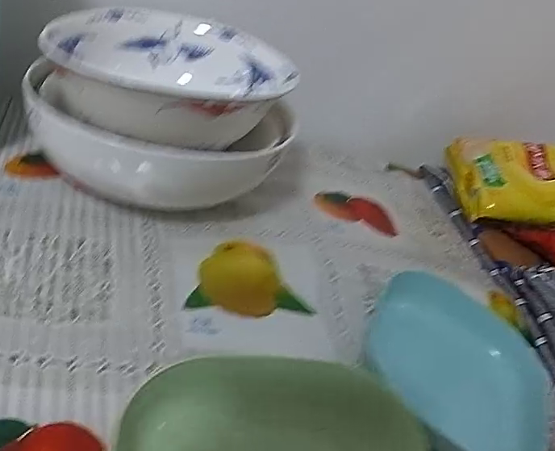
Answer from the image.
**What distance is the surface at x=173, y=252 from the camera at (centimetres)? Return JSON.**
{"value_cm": 30.7}

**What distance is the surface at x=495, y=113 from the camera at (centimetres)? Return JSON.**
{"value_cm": 58.8}

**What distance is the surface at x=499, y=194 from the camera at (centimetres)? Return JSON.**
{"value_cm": 47.8}

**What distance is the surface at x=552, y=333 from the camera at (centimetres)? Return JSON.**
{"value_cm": 38.3}

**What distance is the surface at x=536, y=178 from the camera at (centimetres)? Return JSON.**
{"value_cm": 49.0}

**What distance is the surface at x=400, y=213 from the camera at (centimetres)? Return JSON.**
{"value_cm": 47.6}

